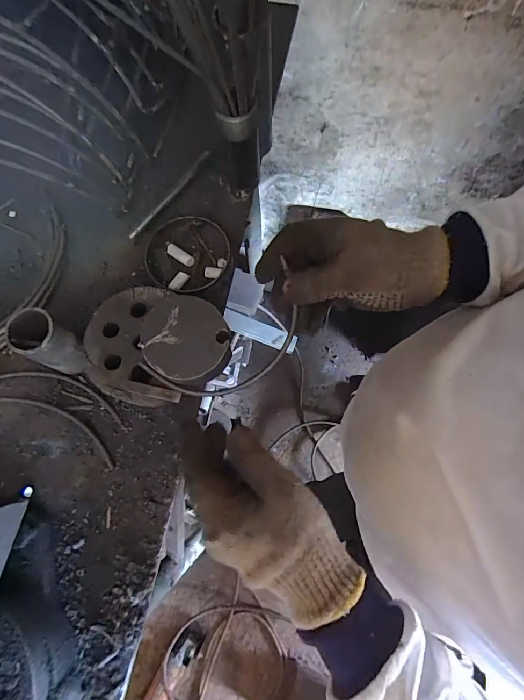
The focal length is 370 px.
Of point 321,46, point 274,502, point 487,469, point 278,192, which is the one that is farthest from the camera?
point 278,192

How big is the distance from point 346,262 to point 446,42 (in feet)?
1.681

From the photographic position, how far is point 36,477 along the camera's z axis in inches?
13.90

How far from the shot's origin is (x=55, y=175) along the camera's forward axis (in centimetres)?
35.4

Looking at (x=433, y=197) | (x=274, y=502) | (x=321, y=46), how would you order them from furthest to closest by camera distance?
(x=433, y=197), (x=321, y=46), (x=274, y=502)

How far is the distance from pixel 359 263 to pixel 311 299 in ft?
0.153

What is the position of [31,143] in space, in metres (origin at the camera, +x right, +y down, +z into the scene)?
(-0.212, -0.189, 0.342)

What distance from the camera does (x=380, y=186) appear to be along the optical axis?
83.7 centimetres

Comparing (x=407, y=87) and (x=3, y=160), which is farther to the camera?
(x=407, y=87)

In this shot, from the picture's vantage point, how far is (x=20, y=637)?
10.74 inches

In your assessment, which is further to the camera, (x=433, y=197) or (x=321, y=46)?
(x=433, y=197)

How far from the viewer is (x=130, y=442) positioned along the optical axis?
0.359m

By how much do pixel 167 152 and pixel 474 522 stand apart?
0.452 m

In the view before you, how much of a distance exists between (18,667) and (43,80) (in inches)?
18.71

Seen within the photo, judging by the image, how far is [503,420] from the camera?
0.702ft

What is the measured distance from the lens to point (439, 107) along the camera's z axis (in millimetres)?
642

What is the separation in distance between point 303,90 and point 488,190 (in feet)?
1.446

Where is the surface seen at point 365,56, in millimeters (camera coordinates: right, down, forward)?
(165, -465, 592)

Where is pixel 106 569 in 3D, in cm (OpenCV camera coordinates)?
(-13.4, 18.9, 32.1)

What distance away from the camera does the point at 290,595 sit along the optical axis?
25.5 cm

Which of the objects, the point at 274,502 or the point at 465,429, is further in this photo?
the point at 274,502

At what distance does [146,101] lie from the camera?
0.392 m

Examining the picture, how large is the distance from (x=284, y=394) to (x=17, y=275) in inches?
37.20
